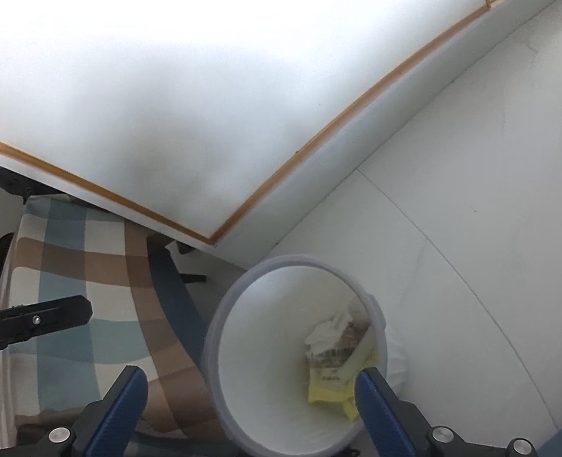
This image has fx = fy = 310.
From the lens, the spot at (312, 321) is about 40 cm away.
The Euclidean distance from the spot at (63, 226) to the spot at (318, 77) measures 42 cm.
The segment joining the spot at (312, 321) and the spot at (262, 153) has a length of 25 cm.
The spot at (262, 153) appears at a camera distance of 45 cm.
